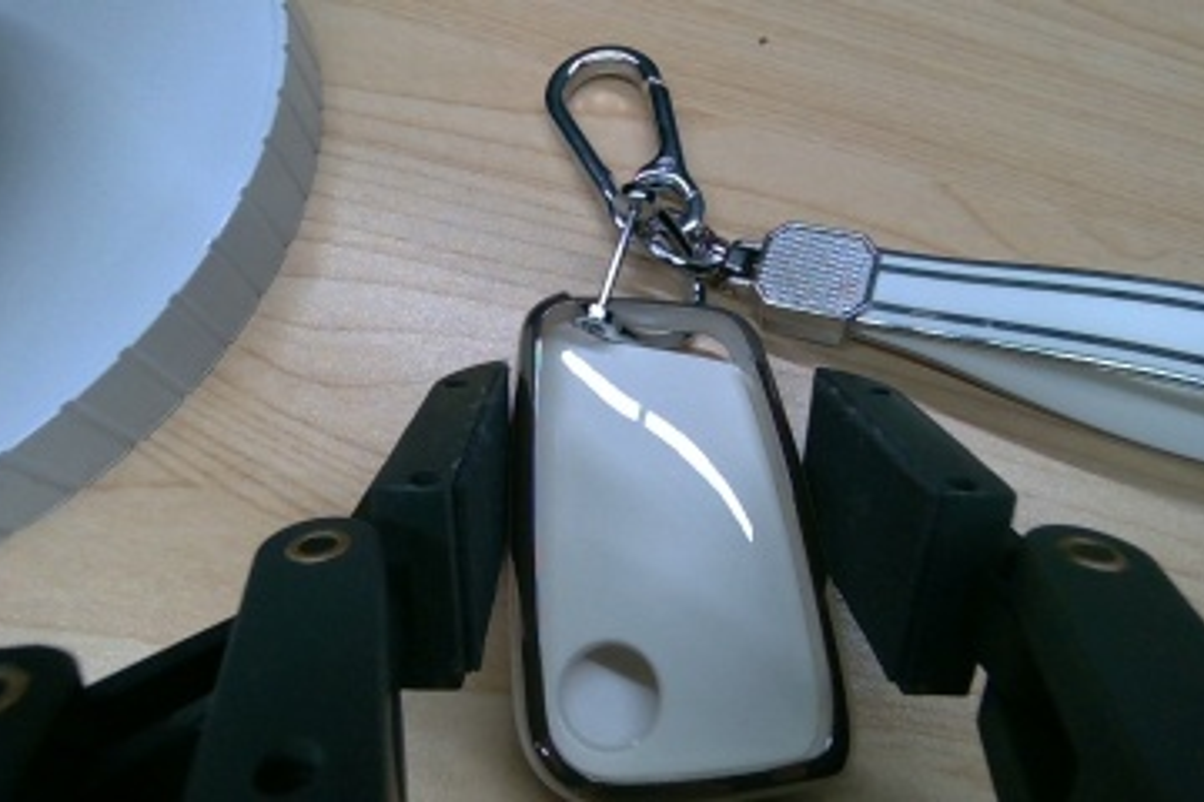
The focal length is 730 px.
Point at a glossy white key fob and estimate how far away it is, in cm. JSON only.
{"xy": [677, 693], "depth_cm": 7.5}
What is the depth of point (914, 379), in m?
0.117
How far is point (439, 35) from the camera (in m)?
0.143
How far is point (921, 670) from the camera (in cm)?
7.4
